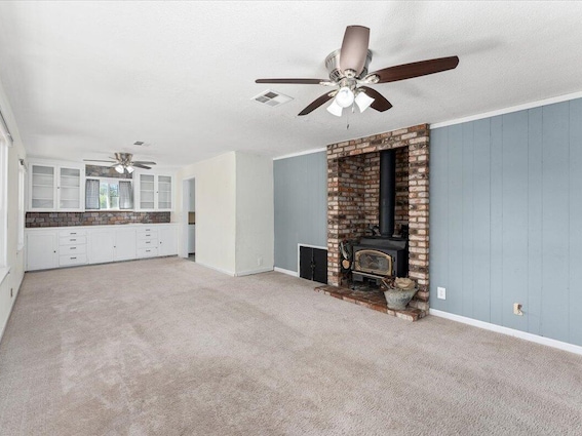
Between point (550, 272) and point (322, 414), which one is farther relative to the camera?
point (550, 272)

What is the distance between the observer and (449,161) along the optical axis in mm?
3702

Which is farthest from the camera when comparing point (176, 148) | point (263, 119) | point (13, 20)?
point (176, 148)

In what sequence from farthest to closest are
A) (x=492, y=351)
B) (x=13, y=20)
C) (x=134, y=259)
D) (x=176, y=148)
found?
(x=134, y=259)
(x=176, y=148)
(x=492, y=351)
(x=13, y=20)

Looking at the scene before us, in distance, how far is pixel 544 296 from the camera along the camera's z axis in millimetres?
3047

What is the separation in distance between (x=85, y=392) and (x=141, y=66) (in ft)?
7.84

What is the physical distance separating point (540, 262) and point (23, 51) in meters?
4.69

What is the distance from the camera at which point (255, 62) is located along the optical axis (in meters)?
2.18

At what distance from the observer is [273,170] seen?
6.24 m

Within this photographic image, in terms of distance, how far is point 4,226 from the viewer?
3.23m

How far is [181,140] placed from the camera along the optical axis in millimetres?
4610

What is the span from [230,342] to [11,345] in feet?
6.65

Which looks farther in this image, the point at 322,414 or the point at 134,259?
the point at 134,259

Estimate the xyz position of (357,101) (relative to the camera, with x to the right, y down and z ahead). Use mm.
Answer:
(466, -823, 2151)

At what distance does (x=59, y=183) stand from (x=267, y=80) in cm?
674

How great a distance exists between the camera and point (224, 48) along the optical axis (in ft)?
6.57

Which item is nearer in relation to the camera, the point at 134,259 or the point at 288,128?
the point at 288,128

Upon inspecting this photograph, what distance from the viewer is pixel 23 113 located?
331 cm

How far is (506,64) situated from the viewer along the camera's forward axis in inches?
90.0

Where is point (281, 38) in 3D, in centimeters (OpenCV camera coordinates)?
(-6, -112, 189)

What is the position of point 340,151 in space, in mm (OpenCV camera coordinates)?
(772, -1056, 4833)

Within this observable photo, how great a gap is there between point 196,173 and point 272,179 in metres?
1.96

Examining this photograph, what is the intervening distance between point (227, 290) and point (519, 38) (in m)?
4.34
